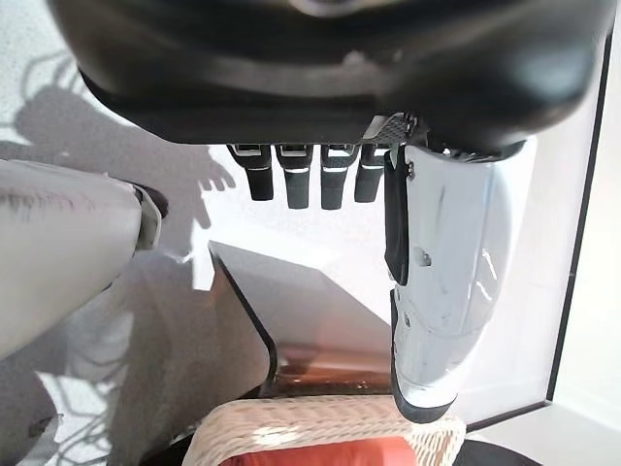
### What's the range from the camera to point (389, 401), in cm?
About 35.1 cm.

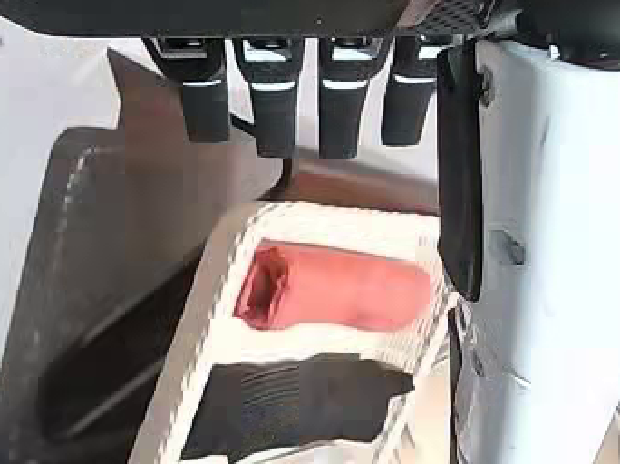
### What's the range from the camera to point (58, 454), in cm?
About 72.3 cm.

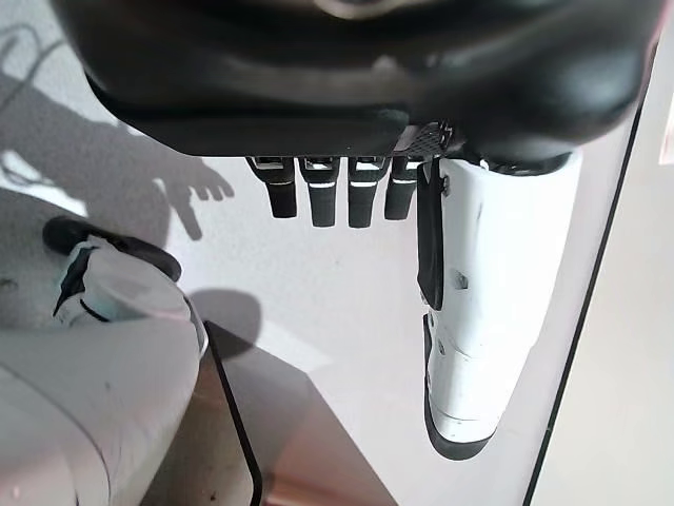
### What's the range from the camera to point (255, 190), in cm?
About 63.6 cm.

